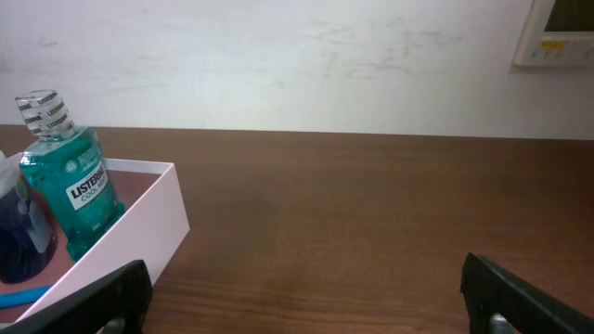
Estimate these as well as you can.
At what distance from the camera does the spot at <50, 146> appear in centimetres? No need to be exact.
26 cm
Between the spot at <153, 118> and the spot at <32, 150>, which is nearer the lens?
the spot at <32, 150>
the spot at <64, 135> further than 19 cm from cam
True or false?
true
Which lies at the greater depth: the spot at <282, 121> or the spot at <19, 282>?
the spot at <282, 121>
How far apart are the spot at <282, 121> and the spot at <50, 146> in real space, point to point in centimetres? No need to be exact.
42 cm
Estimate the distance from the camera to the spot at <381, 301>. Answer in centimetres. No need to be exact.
28 cm
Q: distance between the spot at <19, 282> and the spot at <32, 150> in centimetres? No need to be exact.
14 cm
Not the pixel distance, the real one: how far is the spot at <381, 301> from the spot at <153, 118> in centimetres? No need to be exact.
57 cm
